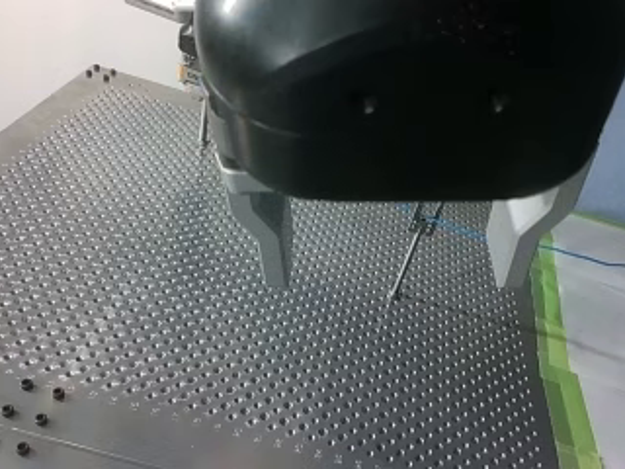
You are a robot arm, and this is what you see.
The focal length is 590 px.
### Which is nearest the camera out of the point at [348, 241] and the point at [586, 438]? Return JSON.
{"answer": "point at [586, 438]"}

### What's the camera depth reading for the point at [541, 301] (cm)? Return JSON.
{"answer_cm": 83.3}

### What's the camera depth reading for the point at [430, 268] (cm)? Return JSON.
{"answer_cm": 83.9}

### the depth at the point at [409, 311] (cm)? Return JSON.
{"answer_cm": 75.4}

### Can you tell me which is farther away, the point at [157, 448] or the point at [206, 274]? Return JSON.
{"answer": "point at [206, 274]"}

